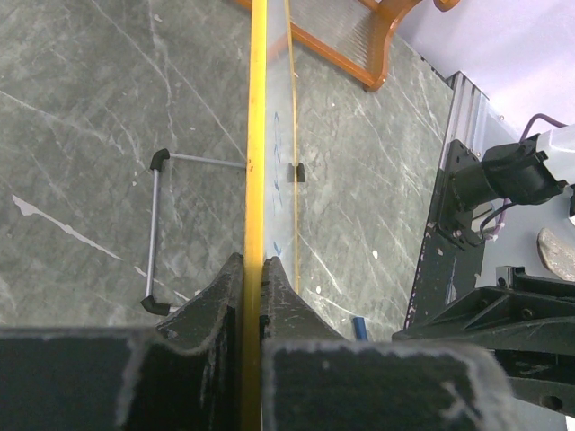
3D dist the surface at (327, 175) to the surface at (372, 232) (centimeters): 9.6
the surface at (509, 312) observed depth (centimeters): 24.4
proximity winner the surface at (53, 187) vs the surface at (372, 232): surface at (53, 187)
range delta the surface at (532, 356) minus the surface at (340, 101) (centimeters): -33.7
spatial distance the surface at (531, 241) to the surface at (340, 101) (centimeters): 45.8
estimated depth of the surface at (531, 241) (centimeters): 72.2
